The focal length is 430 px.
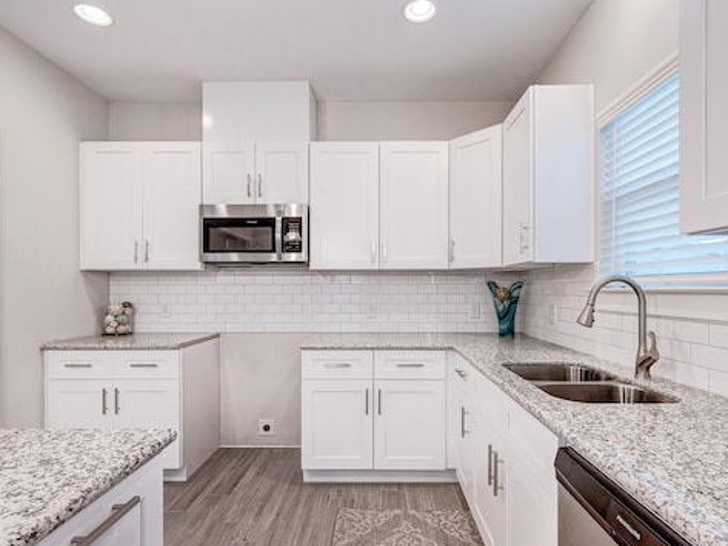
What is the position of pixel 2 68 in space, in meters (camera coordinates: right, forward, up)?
(-2.06, 2.59, 1.16)

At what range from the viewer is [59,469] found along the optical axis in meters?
0.84

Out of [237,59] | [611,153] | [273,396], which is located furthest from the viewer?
[273,396]

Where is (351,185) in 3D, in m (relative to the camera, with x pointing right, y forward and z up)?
(-0.08, 3.08, 0.62)

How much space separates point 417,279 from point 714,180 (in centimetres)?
244

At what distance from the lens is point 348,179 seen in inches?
121

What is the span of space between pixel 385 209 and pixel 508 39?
127cm

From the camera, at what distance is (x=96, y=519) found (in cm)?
81

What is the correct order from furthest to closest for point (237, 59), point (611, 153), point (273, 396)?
point (273, 396) → point (237, 59) → point (611, 153)

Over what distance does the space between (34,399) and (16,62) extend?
2.04 m

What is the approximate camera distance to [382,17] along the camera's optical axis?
7.95 feet

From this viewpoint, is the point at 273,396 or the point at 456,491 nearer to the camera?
the point at 456,491

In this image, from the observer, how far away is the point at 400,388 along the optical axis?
2718 mm

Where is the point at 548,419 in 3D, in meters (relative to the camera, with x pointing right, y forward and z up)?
(0.51, 1.14, -0.40)

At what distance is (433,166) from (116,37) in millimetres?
2110

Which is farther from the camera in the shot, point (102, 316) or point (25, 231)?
point (102, 316)

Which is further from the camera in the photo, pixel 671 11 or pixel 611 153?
pixel 611 153

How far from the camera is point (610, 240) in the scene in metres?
2.05

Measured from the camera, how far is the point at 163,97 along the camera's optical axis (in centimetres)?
348

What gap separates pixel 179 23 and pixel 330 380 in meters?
2.27

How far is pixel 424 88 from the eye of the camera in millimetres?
3236

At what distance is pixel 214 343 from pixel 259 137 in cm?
159

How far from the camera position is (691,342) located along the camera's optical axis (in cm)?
147
